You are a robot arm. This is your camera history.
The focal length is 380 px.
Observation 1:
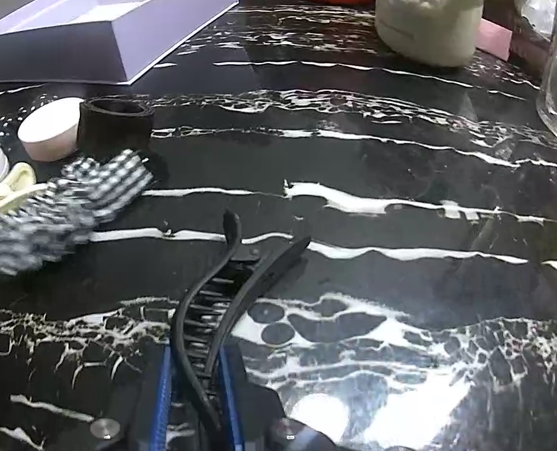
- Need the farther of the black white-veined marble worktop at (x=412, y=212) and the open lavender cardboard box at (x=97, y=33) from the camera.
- the open lavender cardboard box
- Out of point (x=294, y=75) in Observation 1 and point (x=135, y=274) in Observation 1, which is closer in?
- point (x=135, y=274) in Observation 1
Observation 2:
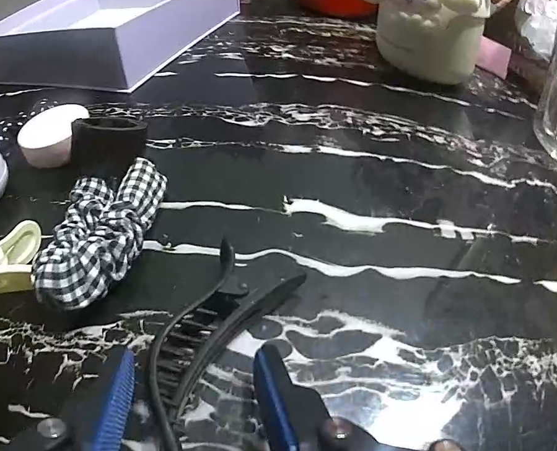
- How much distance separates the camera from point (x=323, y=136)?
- 24.0 cm
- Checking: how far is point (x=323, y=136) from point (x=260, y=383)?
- 17.1 cm
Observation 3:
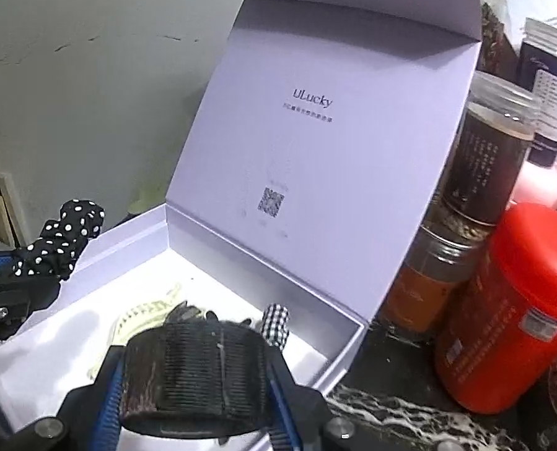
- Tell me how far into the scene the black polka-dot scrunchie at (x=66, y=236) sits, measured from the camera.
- 16.3 cm
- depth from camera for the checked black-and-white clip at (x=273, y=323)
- 27.9 cm
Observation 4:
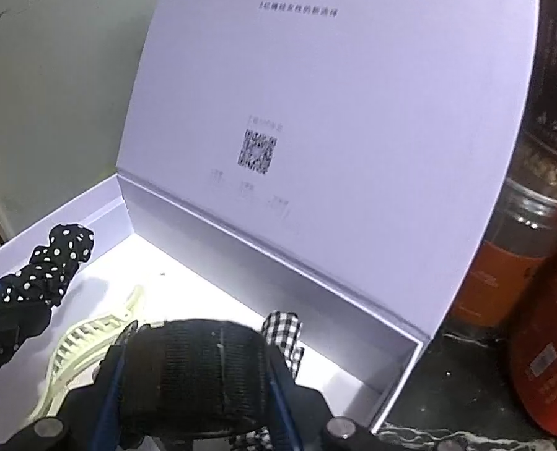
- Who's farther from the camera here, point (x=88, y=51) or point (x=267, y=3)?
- point (x=88, y=51)
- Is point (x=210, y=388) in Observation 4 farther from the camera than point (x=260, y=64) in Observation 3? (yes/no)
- no
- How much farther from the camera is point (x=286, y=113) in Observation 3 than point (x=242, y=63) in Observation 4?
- 11.4 cm
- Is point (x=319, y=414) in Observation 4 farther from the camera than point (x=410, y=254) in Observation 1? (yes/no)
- no
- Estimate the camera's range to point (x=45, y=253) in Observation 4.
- 15.8 cm
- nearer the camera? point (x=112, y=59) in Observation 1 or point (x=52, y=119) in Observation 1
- point (x=52, y=119) in Observation 1
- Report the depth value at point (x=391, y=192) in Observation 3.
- 25.8 cm
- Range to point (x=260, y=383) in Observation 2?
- 10.9 cm
